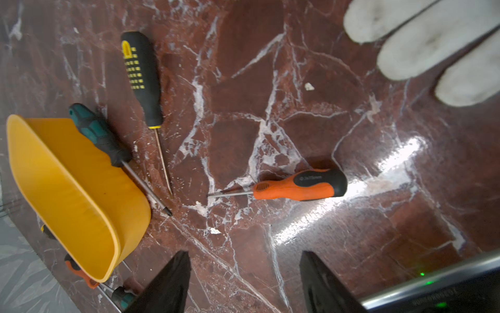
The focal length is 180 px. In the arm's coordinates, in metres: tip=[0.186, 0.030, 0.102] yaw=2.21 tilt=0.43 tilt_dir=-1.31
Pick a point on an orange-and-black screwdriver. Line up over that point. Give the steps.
Orange-and-black screwdriver: at (297, 185)
Where the gripper would land: (278, 189)
Gap right in the image ≈ 0.016 m
Gap up in the image ≈ 0.008 m
Image right, in the arm's axes = (cos(yaw), sin(yaw)) = (cos(2.21), sin(2.21)) = (-0.597, 0.803)
Image up, in the arm's axes = (-sin(yaw), cos(yaw)) = (-0.803, -0.597)
Move = gap right × image right + gap up × image up = 0.016 × (-0.597, 0.803) + 0.008 × (-0.803, -0.597) = (-0.016, 0.008) m
New position = tip + move = (0.186, 0.030) + (-0.016, 0.008) = (0.170, 0.038) m
Distance to move = √((-0.016)² + 0.008²) = 0.018 m
Already lined up (within 0.02 m)? 0.018 < 0.02, so yes
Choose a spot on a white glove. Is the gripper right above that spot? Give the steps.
White glove: at (419, 49)
Where the gripper would land: (278, 189)
Gap right in the image ≈ 0.082 m
Gap up in the image ≈ 0.106 m
Image right, in the arm's axes = (cos(yaw), sin(yaw)) = (cos(2.21), sin(2.21)) = (-0.597, 0.803)
Image up, in the arm's axes = (-sin(yaw), cos(yaw)) = (-0.803, -0.597)
Move = gap right × image right + gap up × image up = 0.082 × (-0.597, 0.803) + 0.106 × (-0.803, -0.597) = (-0.134, 0.003) m
New position = tip + move = (0.186, 0.030) + (-0.134, 0.003) = (0.052, 0.033) m
Distance to move = √((-0.134)² + 0.003²) = 0.134 m
Lined up (within 0.02 m)? 0.134 ≥ 0.02, so no
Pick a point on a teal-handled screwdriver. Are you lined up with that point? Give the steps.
Teal-handled screwdriver: at (100, 136)
Where the gripper would land: (278, 189)
Gap right in the image ≈ -0.251 m
Gap up in the image ≈ 0.028 m
Image right, in the arm's axes = (cos(yaw), sin(yaw)) = (cos(2.21), sin(2.21)) = (-0.597, 0.803)
Image up, in the arm's axes = (-sin(yaw), cos(yaw)) = (-0.803, -0.597)
Move = gap right × image right + gap up × image up = -0.251 × (-0.597, 0.803) + 0.028 × (-0.803, -0.597) = (0.127, -0.218) m
New position = tip + move = (0.186, 0.030) + (0.127, -0.218) = (0.313, -0.188) m
Distance to move = √(0.127² + (-0.218)²) = 0.252 m
Lined up (within 0.02 m)? 0.252 ≥ 0.02, so no
